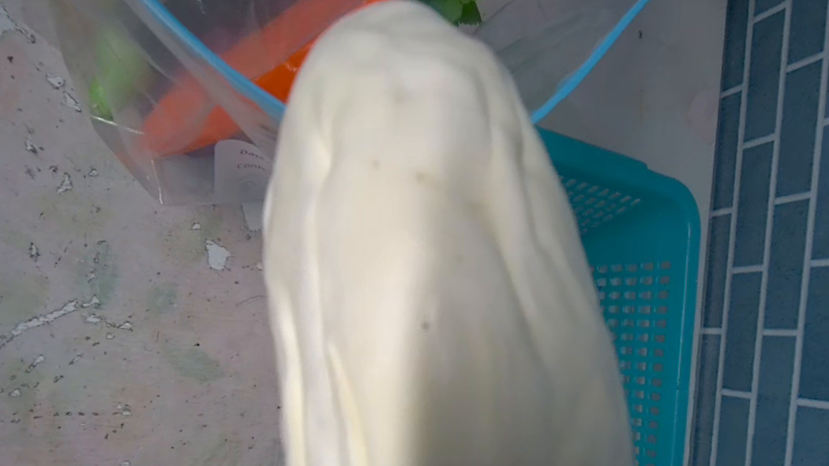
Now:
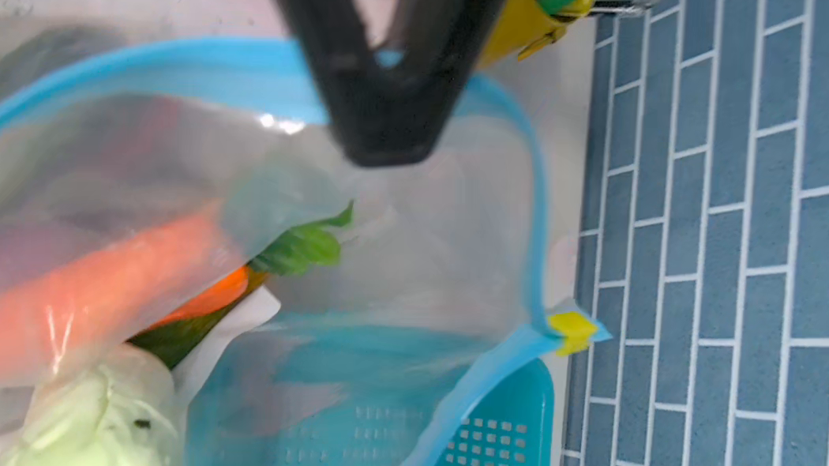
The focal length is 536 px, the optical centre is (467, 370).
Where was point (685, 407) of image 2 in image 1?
out of view
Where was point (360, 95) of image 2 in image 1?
moved
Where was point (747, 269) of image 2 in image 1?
out of view
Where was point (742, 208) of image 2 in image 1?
out of view
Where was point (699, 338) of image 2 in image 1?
out of view
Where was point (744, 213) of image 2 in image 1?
out of view
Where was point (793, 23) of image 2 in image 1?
out of view
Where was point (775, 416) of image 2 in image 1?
out of view
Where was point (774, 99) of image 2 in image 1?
out of view
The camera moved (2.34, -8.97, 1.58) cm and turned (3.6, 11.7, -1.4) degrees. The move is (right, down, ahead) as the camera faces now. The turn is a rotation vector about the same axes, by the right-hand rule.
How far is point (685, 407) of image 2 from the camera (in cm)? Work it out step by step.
Same point in image 1: out of view, so can't triangulate
Depth ~ 54.1 cm
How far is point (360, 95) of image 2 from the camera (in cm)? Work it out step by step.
Same point in image 1: it moved, so can't triangulate
Depth ~ 8.0 cm
